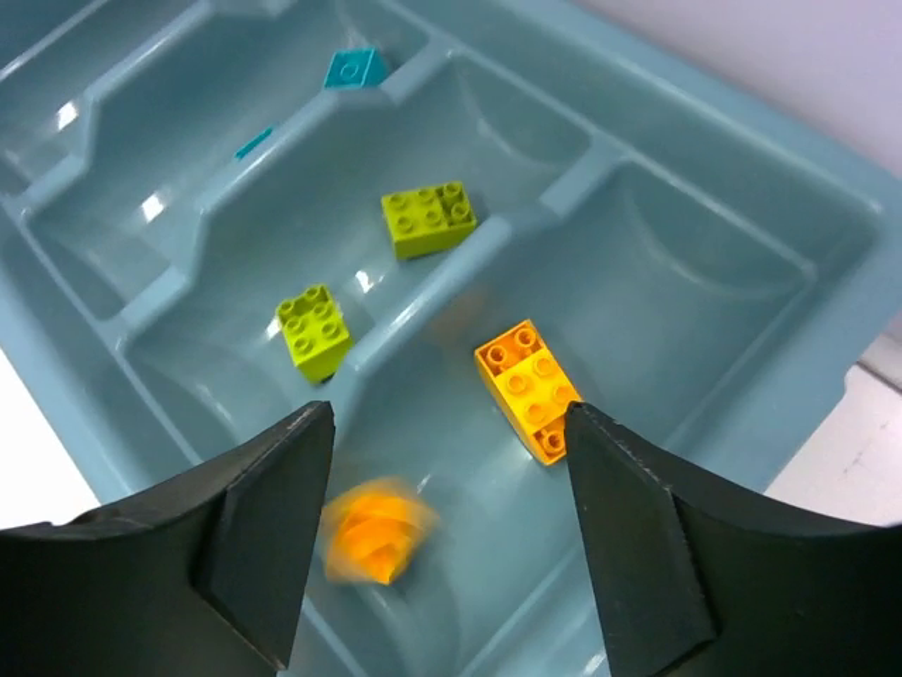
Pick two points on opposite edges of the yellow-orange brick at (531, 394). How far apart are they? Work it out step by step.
Real size: about 3.4 cm
Opposite edges: (505, 412), (565, 373)
Size in the image = sqrt((565 - 505)^2 + (412 - 373)^2) = 72 px
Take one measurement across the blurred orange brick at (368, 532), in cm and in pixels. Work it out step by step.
Real size: about 5.2 cm
Opposite edges: (332, 579), (405, 487)
Size in the image = sqrt((405 - 332)^2 + (579 - 487)^2) = 117 px
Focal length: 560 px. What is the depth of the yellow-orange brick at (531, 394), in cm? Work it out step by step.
Distance from the camera = focal length * real size / size in the image = 560 * 3.4 / 72 = 26.4 cm
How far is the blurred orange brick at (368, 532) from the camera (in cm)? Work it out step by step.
Distance from the camera = focal length * real size / size in the image = 560 * 5.2 / 117 = 24.9 cm
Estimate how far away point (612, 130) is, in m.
0.270
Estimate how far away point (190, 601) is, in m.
0.073
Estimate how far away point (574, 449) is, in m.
0.138
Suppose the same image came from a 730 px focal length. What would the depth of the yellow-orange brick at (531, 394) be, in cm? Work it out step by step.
Distance from the camera = focal length * real size / size in the image = 730 * 3.4 / 72 = 34.5 cm
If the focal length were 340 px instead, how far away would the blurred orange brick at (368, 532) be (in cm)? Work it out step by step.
Distance from the camera = focal length * real size / size in the image = 340 * 5.2 / 117 = 15.1 cm
